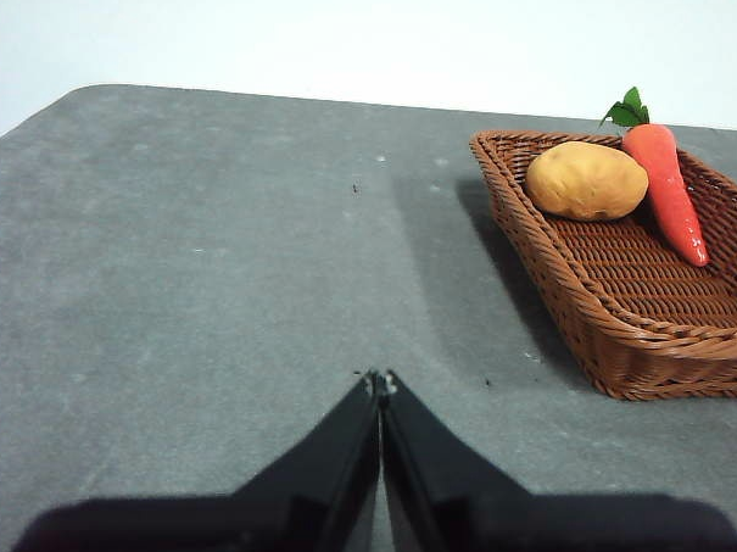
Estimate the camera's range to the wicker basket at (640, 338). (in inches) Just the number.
9.6
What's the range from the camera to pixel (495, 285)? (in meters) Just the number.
0.379
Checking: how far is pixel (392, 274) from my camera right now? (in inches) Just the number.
14.9
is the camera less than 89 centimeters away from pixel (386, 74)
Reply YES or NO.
YES
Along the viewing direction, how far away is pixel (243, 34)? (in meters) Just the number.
0.679
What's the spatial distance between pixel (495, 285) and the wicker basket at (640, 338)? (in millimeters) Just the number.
141
